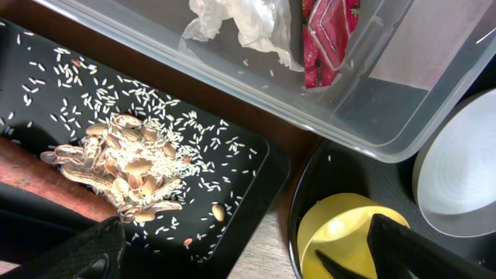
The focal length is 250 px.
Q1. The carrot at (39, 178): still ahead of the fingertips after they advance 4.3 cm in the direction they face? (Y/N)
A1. Y

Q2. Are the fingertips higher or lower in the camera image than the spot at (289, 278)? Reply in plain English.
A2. The fingertips are higher in the camera image.

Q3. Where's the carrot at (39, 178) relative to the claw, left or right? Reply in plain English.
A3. Relative to the end effector, the carrot at (39, 178) falls on the left.

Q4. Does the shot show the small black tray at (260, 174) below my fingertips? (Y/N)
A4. N.

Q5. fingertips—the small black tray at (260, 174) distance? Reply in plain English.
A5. Straight-line range from the fingertips to the small black tray at (260, 174): 16.3 cm.

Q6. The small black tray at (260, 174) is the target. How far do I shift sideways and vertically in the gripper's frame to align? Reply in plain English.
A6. To line the gripper up with the small black tray at (260, 174) in its own frame, it should move 1.3 cm to the right and 7.3 cm down.

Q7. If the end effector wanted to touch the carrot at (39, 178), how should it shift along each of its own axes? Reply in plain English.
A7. Using the gripper's own axes, the move from the fingertips to the carrot at (39, 178) is 17.5 cm to the left, 4.9 cm down and 10.2 cm forward.

